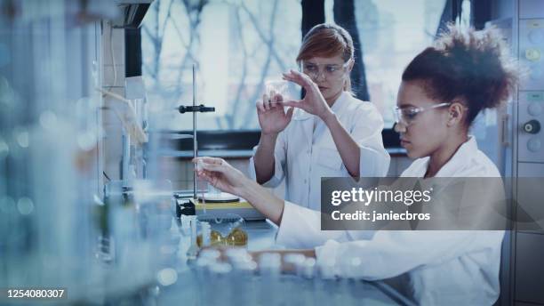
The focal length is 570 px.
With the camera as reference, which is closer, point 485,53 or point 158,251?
point 158,251

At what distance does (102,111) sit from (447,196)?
97 cm

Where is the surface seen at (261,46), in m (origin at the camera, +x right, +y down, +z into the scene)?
(-0.03, -0.34, 1.81)

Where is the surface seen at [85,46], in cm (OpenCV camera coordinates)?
(-39, -22, 119)

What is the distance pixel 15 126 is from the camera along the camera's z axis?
45.4 inches

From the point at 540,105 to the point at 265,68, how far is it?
1.18 metres

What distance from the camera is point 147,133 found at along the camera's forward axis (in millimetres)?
1312

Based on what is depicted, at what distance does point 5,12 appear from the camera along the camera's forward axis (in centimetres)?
115

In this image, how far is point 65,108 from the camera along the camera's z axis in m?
1.17

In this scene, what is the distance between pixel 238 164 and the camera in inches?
68.4

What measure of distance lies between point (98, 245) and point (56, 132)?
0.82 feet

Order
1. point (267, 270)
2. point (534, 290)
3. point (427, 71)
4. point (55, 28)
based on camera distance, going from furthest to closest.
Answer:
point (534, 290) > point (427, 71) > point (267, 270) > point (55, 28)

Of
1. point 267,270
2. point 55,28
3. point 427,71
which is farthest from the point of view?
point 427,71

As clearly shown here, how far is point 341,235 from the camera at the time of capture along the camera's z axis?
5.43ft

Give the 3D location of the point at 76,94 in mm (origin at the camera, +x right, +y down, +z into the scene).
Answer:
(-405, -121, 1173)

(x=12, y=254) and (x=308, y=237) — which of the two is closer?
(x=12, y=254)

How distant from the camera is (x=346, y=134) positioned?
171cm

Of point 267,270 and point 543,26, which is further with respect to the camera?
point 543,26

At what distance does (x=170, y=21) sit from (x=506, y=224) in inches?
48.2

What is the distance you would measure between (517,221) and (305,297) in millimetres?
1073

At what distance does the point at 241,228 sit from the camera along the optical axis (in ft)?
5.40

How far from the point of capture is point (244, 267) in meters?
1.40

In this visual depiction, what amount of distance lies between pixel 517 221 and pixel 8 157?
1.69 meters
